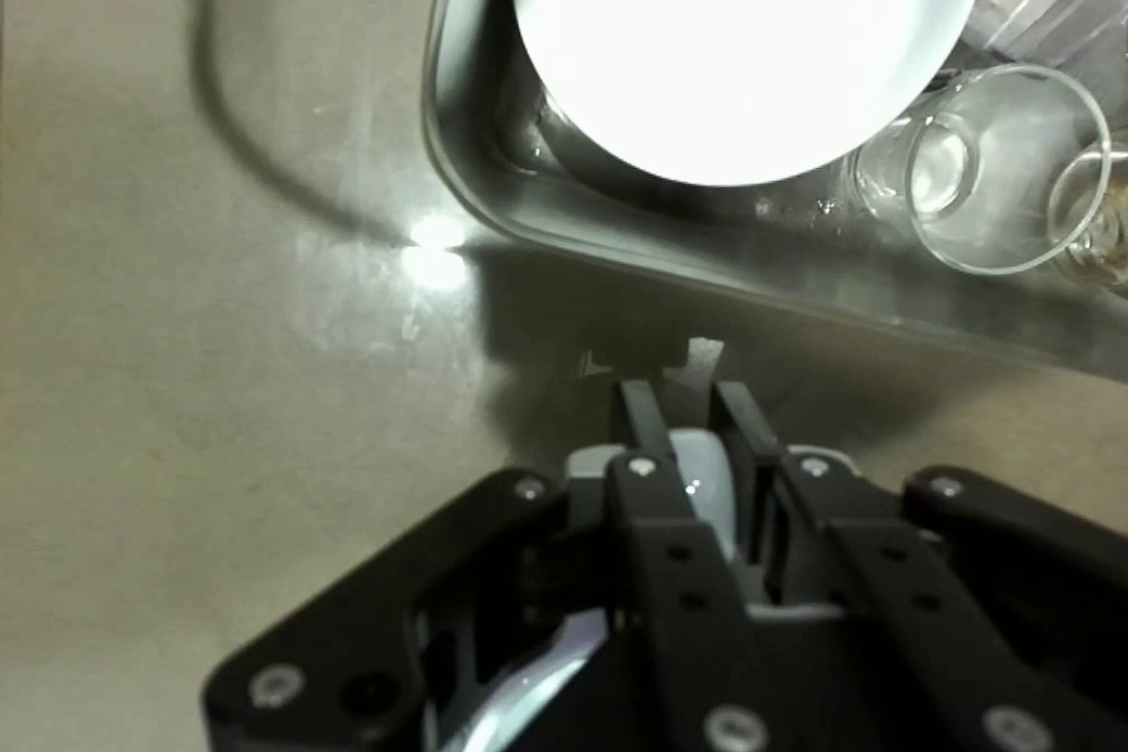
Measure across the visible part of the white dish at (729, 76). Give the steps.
Actual size ≈ 13.6 cm
Edges: (541, 79), (930, 79)
Apparent size = 930 - 541 = 389 px
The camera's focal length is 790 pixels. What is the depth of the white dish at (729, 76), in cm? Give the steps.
Distance from the camera = focal length × actual size / apparent size = 790 × 13.6 / 389 = 27.6 cm
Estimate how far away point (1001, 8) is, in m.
0.30
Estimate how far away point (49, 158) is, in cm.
18.9
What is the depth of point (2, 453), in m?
0.21
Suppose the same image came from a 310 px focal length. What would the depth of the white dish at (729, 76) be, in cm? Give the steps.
Distance from the camera = focal length × actual size / apparent size = 310 × 13.6 / 389 = 10.8 cm
